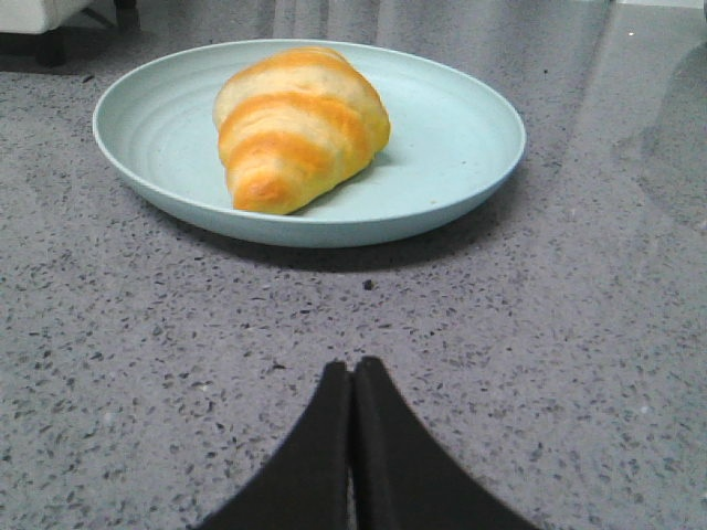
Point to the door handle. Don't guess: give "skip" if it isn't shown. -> skip
What distance separates the spot at pixel (x=137, y=203) from the camera? -> ~9.3 inches
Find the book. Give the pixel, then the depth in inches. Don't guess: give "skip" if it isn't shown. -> skip
